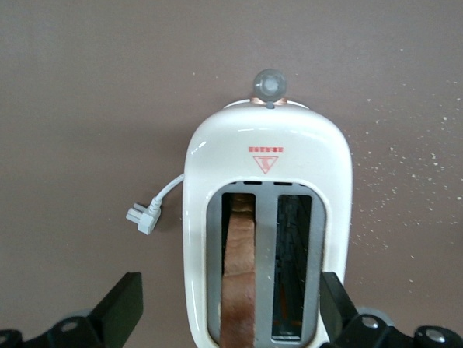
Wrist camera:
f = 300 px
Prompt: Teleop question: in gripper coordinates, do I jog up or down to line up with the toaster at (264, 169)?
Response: It's up.

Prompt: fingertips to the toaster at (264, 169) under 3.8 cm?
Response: Nope

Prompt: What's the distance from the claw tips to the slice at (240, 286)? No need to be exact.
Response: Close to 1 cm.

